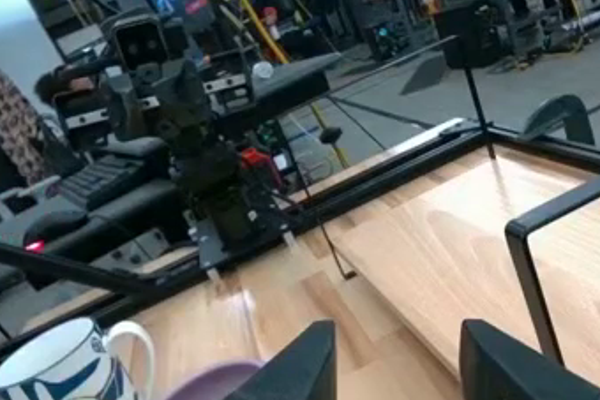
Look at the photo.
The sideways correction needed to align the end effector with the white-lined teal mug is 0.216 m to the left.
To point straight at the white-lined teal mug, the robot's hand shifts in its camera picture down.
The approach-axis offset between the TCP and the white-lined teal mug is 0.259 m.
